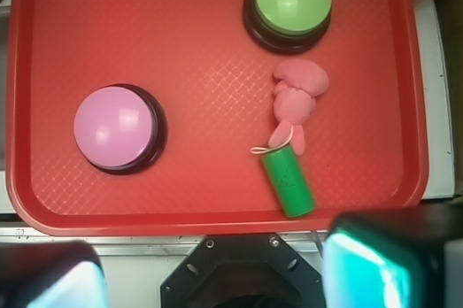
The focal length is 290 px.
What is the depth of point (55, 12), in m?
0.29
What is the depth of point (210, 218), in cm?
27.5
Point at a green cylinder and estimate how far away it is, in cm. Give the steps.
Position in the image: (289, 181)
Edges: (275, 147), (308, 212)
Size in pixels = sqrt((308 - 275)^2 + (212 - 147)^2) = 73 px
Physical size ≈ 6.5 cm
Distance from the camera = focal length * physical size / size in pixels = 290 * 6.5 / 73 = 25.8 cm
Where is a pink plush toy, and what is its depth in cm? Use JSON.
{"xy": [294, 97], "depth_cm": 25.4}
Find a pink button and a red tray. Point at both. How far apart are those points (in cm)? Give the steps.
Pink button: pixel (118, 126), depth ≈ 25.2 cm
Red tray: pixel (127, 18), depth ≈ 28.9 cm
Offset across the image ≈ 11.3 cm
Depth offset = 28.9 - 25.2 = 3.7 cm
Straight-line distance = sqrt(offset across the image^2 + depth offset^2) = sqrt(11.3^2 + 3.7^2) = 11.9 cm
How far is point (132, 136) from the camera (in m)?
0.25
